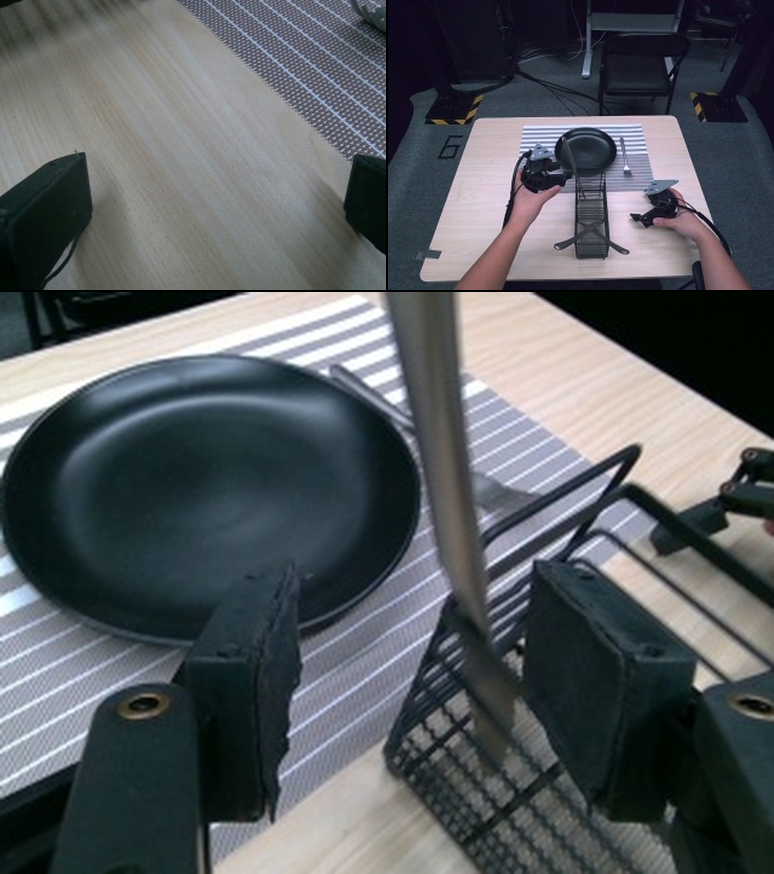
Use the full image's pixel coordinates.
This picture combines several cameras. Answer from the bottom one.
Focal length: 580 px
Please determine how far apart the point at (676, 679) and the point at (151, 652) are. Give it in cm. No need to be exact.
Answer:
24
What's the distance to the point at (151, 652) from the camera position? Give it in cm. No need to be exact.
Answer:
26
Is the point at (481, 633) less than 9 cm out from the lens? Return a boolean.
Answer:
false
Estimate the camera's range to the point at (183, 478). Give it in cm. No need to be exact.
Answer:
32
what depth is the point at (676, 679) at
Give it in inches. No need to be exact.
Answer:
3
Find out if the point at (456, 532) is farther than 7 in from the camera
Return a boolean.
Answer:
false
